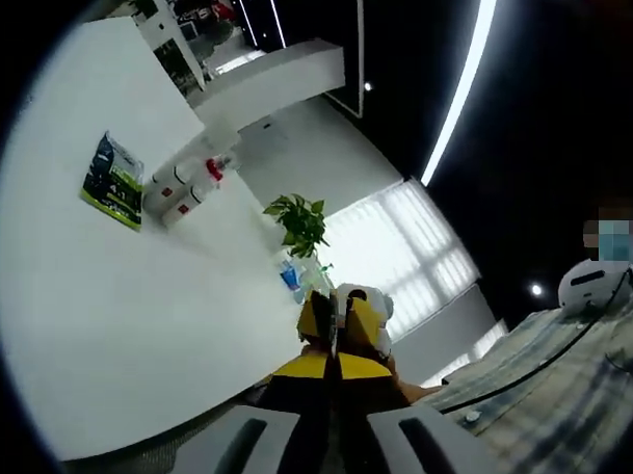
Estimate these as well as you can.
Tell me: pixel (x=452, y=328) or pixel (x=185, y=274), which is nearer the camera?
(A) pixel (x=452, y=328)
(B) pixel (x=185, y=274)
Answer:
B
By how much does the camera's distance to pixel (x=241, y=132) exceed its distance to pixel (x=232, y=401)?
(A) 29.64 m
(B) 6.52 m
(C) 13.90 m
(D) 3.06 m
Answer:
D
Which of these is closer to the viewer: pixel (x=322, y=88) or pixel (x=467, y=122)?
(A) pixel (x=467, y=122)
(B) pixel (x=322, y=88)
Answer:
A
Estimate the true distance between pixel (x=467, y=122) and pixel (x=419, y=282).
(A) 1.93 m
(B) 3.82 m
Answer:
A
